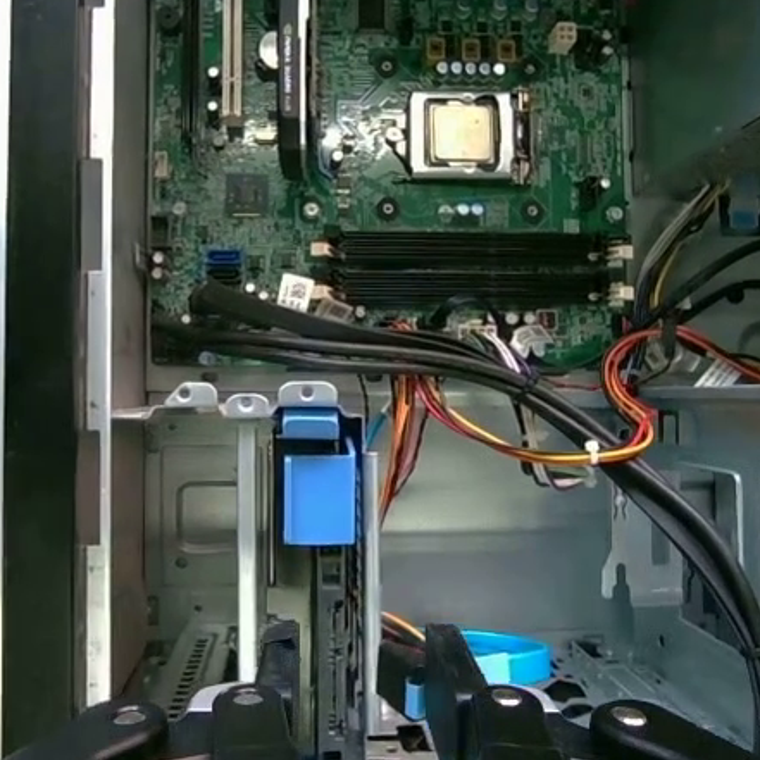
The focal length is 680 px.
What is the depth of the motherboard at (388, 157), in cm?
35.3
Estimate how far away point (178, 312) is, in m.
0.34
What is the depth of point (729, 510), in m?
0.29
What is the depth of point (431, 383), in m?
0.29
